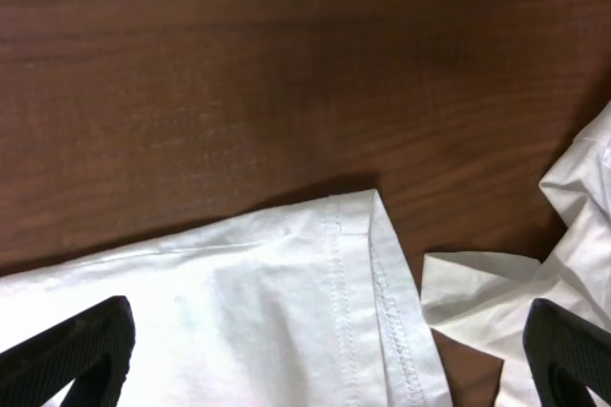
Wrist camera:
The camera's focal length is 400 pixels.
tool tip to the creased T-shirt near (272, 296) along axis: 7.9 centimeters
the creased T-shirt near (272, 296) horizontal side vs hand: left
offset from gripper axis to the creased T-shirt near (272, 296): 2.6 centimeters to the left, 5.6 centimeters down
